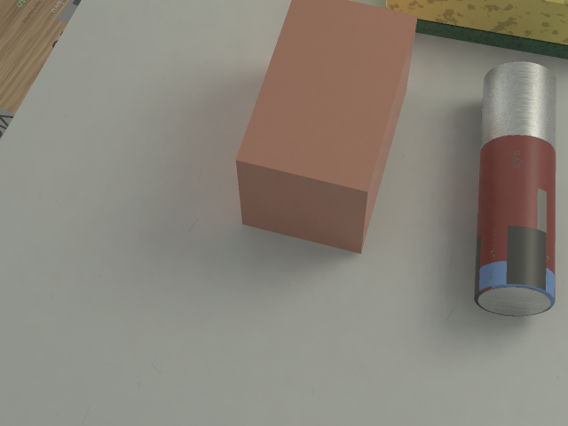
[request] How far does the camera sit from the block at pixel (326, 122), in mm? Number only.
[reply] 289
[request] How far into the scene is the point at (155, 310), counting from the camera, in mm? Number only.
[reply] 305
[request] Looking at this photo, what's the depth of the point at (376, 238), in mm? Number only.
[reply] 314
[request] What depth does the camera see the battery at pixel (516, 191) at, in mm? Number only.
[reply] 296
[request] is the camera less than 200mm away from the point at (147, 359)
Reply YES or NO.
[reply] NO.
[request] Compute the depth of the point at (230, 391) in camera coordinates. I need it in mm. Number only.
[reply] 294
